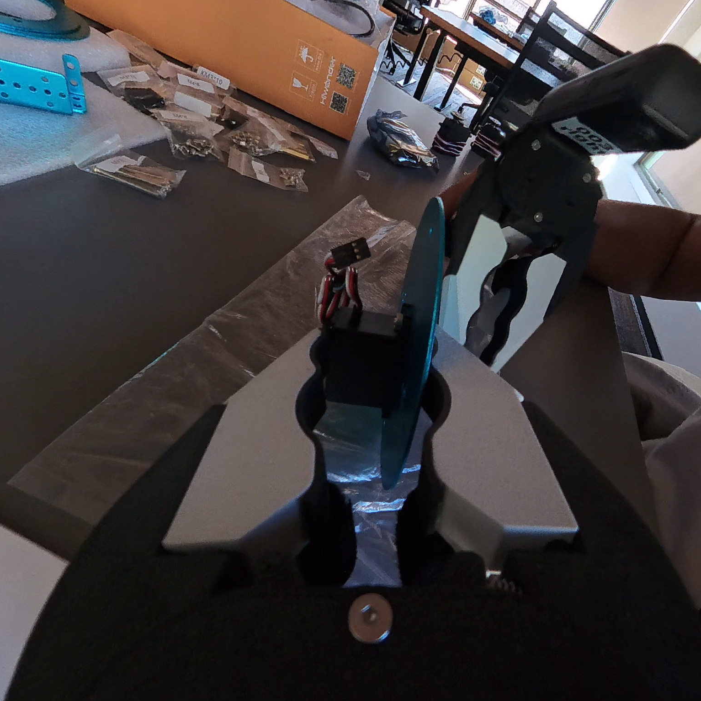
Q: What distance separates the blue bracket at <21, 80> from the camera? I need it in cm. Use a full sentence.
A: The range from the camera to the blue bracket at <21, 80> is 24.8 centimetres.
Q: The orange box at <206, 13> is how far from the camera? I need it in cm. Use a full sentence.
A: The orange box at <206, 13> lies at roughly 36.2 centimetres from the camera.
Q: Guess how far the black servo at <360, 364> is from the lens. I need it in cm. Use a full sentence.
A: In camera coordinates, the black servo at <360, 364> has a depth of 14.1 centimetres.
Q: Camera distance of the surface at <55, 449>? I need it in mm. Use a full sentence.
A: From the lens, the surface at <55, 449> is about 146 millimetres away.
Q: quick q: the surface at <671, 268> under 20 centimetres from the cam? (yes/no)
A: No.
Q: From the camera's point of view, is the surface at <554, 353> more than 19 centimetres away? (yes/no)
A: Yes.
